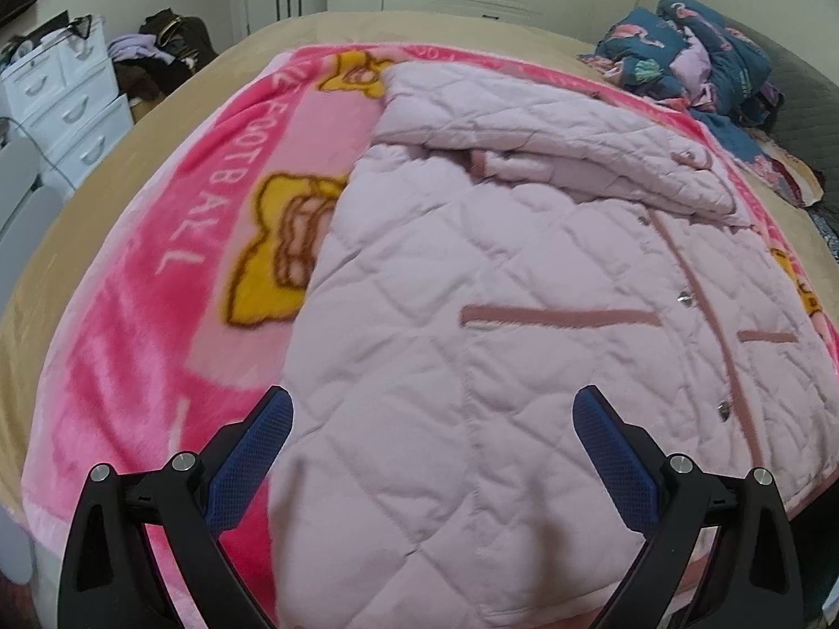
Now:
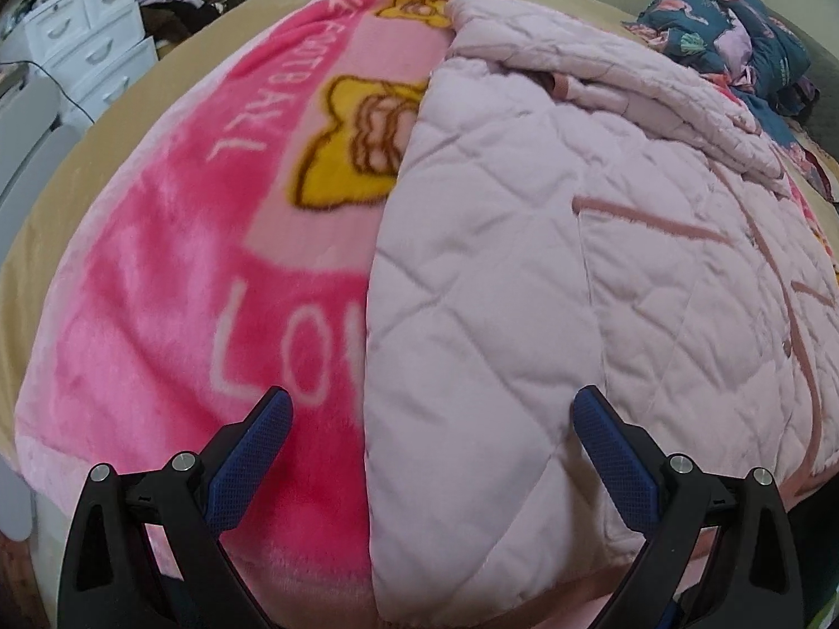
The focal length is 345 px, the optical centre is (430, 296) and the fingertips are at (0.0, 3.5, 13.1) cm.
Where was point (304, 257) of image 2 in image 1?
[233, 375]
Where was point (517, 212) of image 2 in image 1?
[402, 333]
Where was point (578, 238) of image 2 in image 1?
[459, 353]
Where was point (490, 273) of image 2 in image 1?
[367, 400]
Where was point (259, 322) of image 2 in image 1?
[200, 432]
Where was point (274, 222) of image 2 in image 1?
[210, 339]
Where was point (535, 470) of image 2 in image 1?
[389, 564]
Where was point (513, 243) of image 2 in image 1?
[391, 368]
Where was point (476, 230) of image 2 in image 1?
[360, 357]
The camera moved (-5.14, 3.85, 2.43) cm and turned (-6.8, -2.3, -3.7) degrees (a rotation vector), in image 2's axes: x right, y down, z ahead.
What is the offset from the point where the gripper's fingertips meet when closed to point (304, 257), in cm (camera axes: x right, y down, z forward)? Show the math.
Same point in image 1: (233, 375)
Lens distortion: too large to triangulate
Depth by eye ~ 16.5 cm
Right of the camera ~ -6.4 cm
Down from the camera ~ -2.0 cm
Offset = (right, down, depth) - fingertips = (-6.4, -2.0, 16.5) - (0.0, 3.5, 13.1) = (-6.4, -5.5, 3.4) cm
Between the fingers? no
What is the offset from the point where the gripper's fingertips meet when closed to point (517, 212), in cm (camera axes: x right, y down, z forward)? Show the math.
Same point in image 1: (402, 333)
Lens distortion: small
Without the rotation = (402, 333) rotated by (6.8, 2.3, 3.7) degrees = (415, 290)
Parallax in x = 415 - 517 = -102 px
Pixels from centre = 415 - 430 = -15 px
Depth = (focal length * move right - pixels from centre * move ahead) / parallax = (345 * (-5.14) - (-15) * 2.43) / (-102) = (-1773.3 - (-36.45)) / (-102) = -1736.85 / (-102) = 17.0 cm
Right of the camera ~ 4.5 cm
Down from the camera ~ -4.3 cm
Offset = (right, down, depth) - fingertips = (4.5, -4.3, 17.0) - (0.0, 3.5, 13.1) = (4.5, -7.8, 3.9) cm
Between the fingers? no
